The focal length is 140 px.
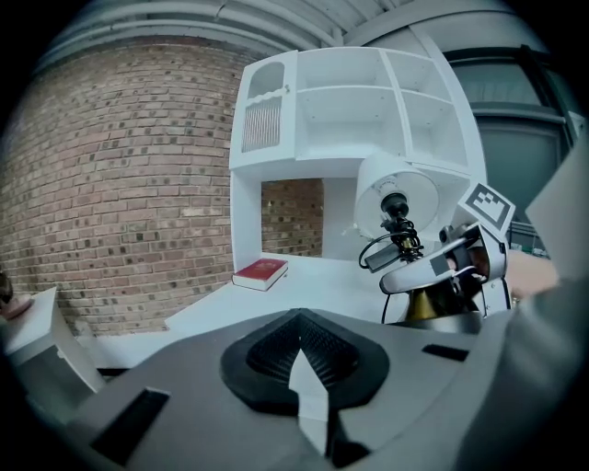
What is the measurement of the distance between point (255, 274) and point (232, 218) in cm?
26.7

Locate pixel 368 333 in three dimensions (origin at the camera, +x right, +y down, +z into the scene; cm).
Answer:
(4.1, 5.4, 6.4)

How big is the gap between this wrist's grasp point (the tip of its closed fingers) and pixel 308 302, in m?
0.40

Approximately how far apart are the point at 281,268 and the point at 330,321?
60.4 centimetres

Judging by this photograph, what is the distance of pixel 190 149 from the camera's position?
0.59 metres

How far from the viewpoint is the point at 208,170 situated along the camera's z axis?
0.67 m

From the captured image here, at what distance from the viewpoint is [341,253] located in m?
1.16

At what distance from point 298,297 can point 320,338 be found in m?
0.45

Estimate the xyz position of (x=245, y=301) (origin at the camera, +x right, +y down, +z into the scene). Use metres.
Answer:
(-0.184, 0.232, 0.458)

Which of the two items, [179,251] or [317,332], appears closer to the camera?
[317,332]

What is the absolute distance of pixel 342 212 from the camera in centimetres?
111.2

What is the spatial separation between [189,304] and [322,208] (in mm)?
1249

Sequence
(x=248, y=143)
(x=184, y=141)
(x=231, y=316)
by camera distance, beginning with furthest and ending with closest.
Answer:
(x=184, y=141) > (x=248, y=143) > (x=231, y=316)

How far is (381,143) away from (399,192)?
55.4cm

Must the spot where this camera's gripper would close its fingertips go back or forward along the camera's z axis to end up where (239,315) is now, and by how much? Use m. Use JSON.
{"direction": "forward", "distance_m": 0.268}

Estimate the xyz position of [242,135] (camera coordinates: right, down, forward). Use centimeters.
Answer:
(-22.9, -43.2, 49.1)

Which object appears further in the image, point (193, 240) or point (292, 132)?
point (193, 240)

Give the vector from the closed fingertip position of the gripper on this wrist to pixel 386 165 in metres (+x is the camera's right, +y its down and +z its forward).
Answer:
(0.141, -0.174, 0.083)

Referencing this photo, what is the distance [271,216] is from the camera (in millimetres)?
948

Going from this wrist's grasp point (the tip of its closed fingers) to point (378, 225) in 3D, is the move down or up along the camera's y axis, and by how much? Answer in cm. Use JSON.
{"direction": "up", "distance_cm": 7.6}

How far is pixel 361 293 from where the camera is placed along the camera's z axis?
0.50 meters

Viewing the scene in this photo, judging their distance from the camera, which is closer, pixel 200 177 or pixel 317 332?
pixel 317 332

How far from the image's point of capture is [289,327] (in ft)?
0.29

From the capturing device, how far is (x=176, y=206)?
1.977ft

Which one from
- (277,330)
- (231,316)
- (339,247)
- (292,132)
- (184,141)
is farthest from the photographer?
(339,247)

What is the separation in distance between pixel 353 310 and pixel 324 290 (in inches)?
6.18

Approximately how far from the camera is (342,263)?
0.67 metres
